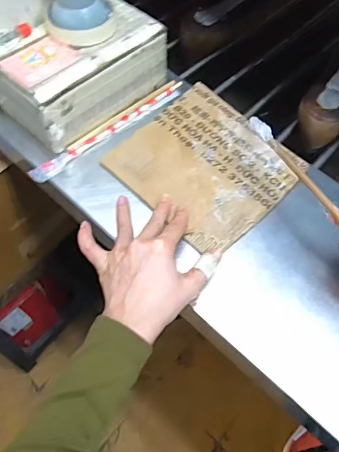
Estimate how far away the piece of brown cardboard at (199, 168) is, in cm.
51.6
